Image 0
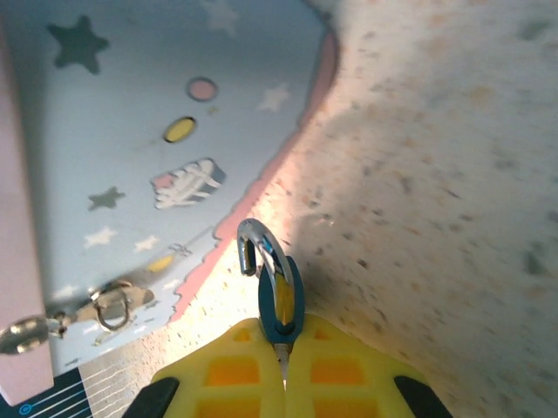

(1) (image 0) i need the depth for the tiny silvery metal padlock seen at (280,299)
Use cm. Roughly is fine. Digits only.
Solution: 8
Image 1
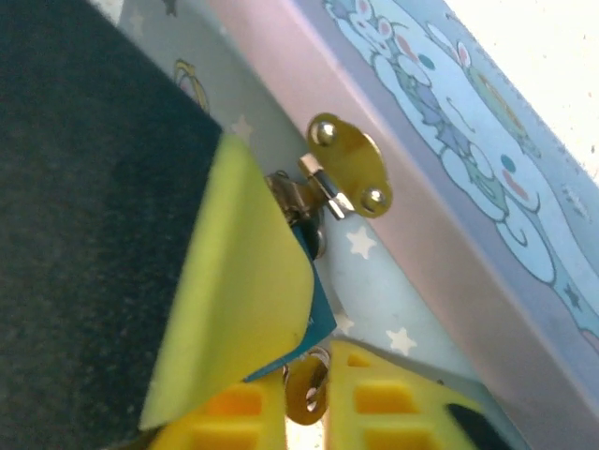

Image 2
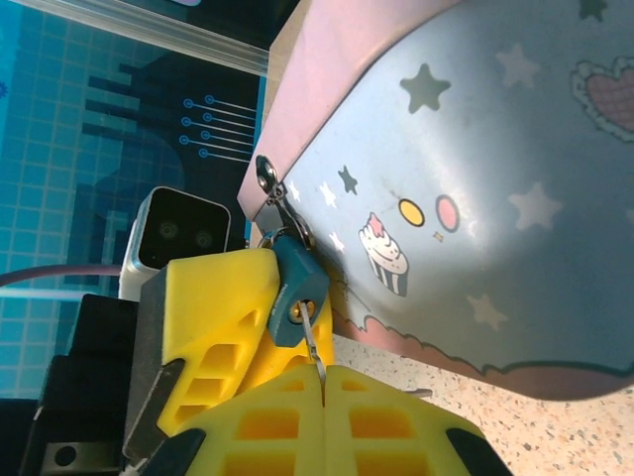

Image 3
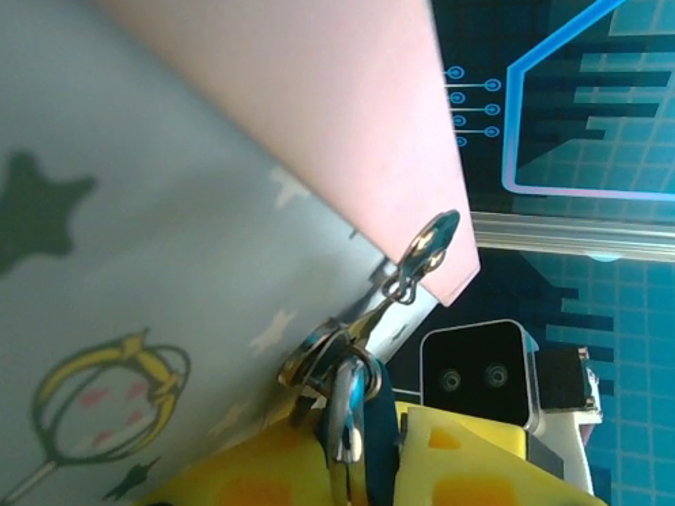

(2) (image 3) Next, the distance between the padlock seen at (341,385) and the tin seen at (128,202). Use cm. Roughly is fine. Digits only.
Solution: 4
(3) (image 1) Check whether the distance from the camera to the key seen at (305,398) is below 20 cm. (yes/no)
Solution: Yes
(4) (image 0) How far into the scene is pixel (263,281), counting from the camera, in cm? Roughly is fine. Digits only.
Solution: 9
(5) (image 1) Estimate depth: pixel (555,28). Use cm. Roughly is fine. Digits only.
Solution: 26
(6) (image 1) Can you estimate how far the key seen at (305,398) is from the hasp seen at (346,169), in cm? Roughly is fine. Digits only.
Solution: 5
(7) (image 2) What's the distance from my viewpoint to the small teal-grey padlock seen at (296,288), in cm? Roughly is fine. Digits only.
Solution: 10
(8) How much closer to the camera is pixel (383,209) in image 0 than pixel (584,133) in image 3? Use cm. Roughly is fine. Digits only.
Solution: 52
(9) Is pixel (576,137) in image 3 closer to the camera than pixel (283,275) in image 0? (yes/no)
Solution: No
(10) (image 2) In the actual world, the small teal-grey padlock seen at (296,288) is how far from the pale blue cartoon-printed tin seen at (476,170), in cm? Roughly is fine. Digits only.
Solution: 6
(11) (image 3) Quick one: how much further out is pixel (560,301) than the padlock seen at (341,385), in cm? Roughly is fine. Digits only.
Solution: 65
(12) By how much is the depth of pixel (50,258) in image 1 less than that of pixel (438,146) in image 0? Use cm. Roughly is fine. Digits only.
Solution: 3
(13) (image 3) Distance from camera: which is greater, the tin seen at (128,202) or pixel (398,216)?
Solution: pixel (398,216)
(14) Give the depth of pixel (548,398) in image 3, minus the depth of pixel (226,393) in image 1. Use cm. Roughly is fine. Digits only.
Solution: 12
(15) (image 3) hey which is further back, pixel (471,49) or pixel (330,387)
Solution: pixel (471,49)
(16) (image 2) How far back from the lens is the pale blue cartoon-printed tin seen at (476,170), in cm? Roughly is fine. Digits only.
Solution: 6
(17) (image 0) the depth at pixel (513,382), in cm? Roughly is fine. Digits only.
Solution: 6
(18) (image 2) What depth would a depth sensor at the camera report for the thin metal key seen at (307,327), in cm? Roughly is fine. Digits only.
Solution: 11
